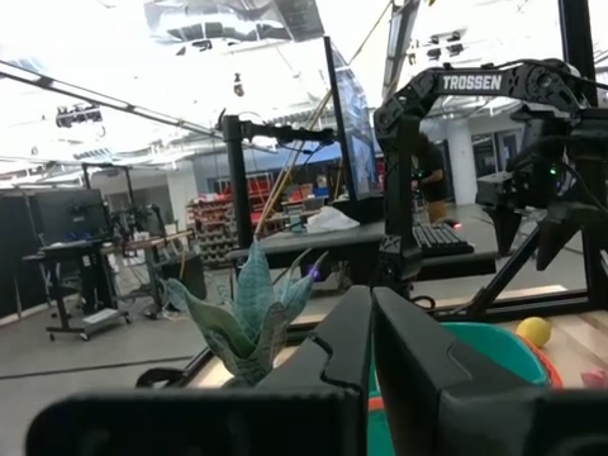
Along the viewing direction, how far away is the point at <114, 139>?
The point at <114, 139> has a depth from the camera of 504.1 cm.
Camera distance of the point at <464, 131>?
The point at <464, 131> appears at a camera distance of 413.6 cm.
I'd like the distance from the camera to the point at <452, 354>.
The estimated depth of the point at <452, 354> from the camera is 6.6 cm.
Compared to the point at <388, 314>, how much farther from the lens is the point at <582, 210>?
The distance from the camera to the point at <582, 210> exceeds that to the point at <388, 314> by 43.1 cm.
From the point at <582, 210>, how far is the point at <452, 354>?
The direct distance between the point at <582, 210> and the point at <452, 354> works out to 56.8 cm.
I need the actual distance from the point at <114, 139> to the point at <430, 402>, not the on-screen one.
The segment joining the point at <114, 139> and the point at <430, 402> has a length of 557.5 cm.
